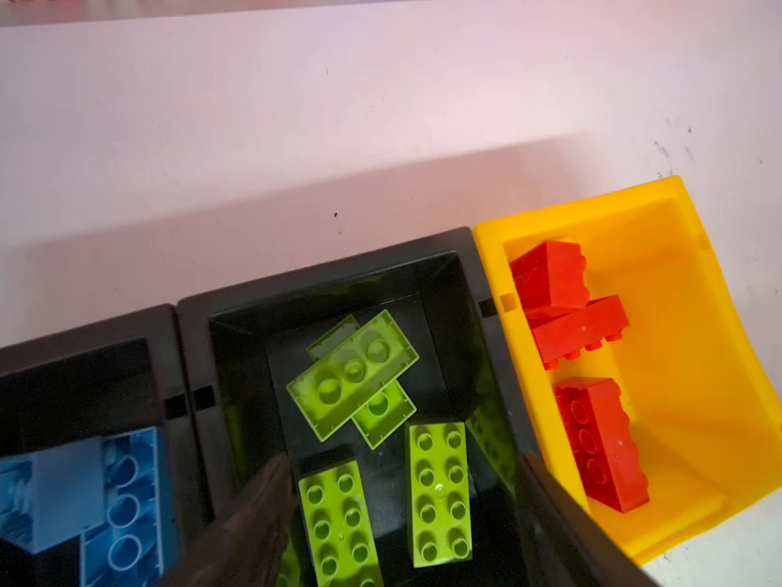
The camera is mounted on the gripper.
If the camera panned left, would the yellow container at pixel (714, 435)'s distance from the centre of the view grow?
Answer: yes
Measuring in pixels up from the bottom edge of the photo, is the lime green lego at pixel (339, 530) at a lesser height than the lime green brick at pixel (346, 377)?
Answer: yes
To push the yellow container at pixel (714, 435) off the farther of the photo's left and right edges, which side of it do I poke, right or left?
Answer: right
